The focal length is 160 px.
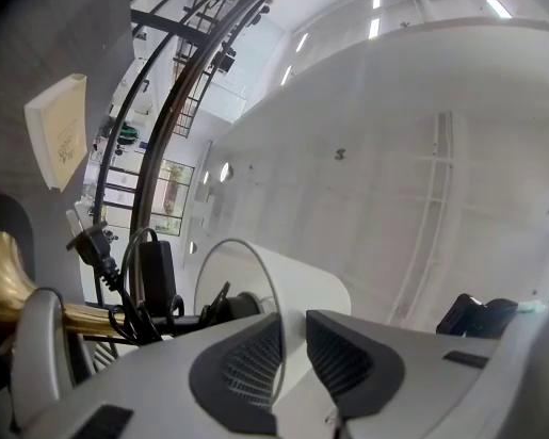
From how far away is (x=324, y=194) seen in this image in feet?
9.840

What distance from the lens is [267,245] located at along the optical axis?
13.214 ft

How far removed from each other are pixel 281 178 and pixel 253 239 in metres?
1.836

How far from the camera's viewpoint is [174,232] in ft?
19.580

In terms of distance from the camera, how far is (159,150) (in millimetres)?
562

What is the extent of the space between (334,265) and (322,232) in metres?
0.654

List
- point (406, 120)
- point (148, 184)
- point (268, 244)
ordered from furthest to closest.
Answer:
point (268, 244) > point (406, 120) > point (148, 184)

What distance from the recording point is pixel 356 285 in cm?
217.7

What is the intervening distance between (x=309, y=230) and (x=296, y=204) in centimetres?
71.3

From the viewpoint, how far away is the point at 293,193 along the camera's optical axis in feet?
11.943

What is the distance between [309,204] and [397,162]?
1768 mm

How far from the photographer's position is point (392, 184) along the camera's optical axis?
2.017 metres

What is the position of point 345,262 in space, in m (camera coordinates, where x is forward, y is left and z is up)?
(2.405, -1.165, -0.699)

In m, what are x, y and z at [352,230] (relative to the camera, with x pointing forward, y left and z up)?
(2.429, -1.264, -0.170)

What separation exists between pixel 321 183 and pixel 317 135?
3.645 ft

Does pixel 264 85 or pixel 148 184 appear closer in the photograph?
pixel 148 184

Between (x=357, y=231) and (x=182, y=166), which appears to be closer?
(x=357, y=231)

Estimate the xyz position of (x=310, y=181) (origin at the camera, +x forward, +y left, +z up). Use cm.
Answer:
(331.5, -75.9, 81.0)

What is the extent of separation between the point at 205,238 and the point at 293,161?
4.458m

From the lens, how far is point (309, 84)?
2.124 metres

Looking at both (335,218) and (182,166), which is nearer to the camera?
(335,218)

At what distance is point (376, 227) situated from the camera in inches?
83.35

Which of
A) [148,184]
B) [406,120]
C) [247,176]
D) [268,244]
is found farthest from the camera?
[247,176]
